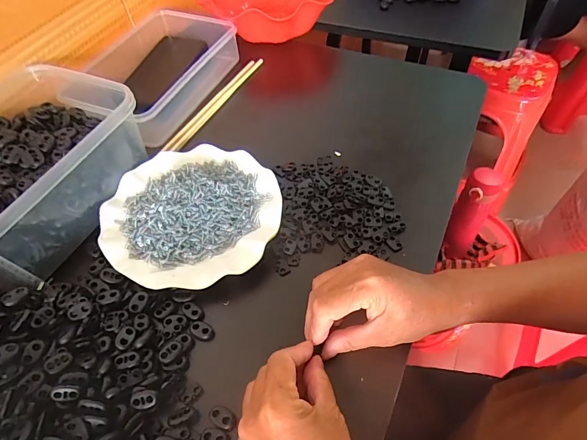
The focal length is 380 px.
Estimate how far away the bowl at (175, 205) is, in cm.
39.2
